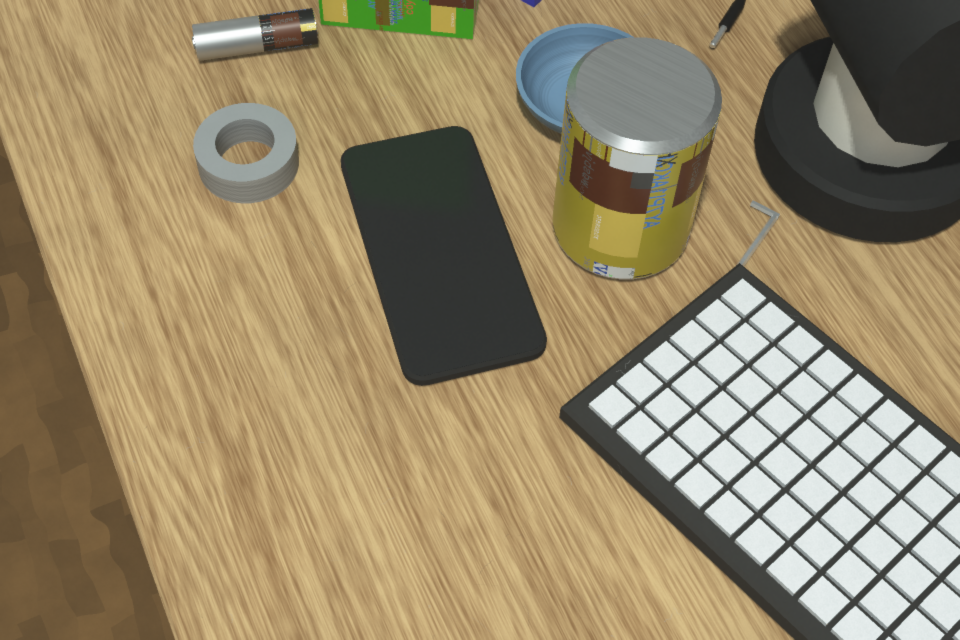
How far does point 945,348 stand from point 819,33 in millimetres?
224

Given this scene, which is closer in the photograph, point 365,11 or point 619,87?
point 619,87

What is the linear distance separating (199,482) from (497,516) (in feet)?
0.469

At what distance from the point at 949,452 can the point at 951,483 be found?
0.061 feet

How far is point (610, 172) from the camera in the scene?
66.2cm

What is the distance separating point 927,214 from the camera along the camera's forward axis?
730 millimetres

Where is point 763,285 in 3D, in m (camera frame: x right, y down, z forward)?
(0.146, -0.018, 0.718)

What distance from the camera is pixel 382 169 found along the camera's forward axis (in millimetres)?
761

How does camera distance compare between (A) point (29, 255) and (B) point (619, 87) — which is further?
(A) point (29, 255)

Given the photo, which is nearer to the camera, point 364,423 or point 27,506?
point 364,423

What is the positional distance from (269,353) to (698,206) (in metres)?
0.246

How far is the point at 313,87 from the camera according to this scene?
80.3cm

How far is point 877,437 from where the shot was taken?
668 millimetres

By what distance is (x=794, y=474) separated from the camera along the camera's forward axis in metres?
0.656

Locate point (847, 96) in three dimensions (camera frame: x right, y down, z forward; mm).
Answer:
(188, -114, 715)

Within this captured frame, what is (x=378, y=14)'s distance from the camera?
0.817 meters

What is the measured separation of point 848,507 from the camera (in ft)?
2.123
